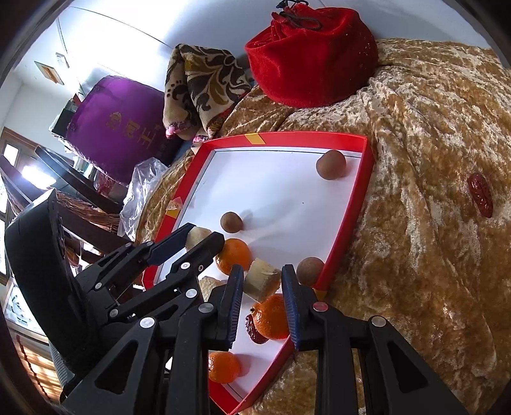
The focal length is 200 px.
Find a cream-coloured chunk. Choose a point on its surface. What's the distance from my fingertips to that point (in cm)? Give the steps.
Where the fingertips would meet: pixel (262, 273), depth ≈ 12.9 cm
Cream-coloured chunk: pixel (263, 281), depth ≈ 11.6 cm
Forward = object depth - fingertip depth = 11.6 - 12.9 = -1.3 cm
Right of the fingertips ≈ 0.0 cm
Down from the fingertips ≈ 0.1 cm
Straight-line distance = √(forward² + right² + down²) = √((-1.3)² + 0.0² + 0.1²) = 1.3 cm
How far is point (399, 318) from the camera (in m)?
0.088
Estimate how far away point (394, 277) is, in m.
0.102
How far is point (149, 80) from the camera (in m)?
0.518
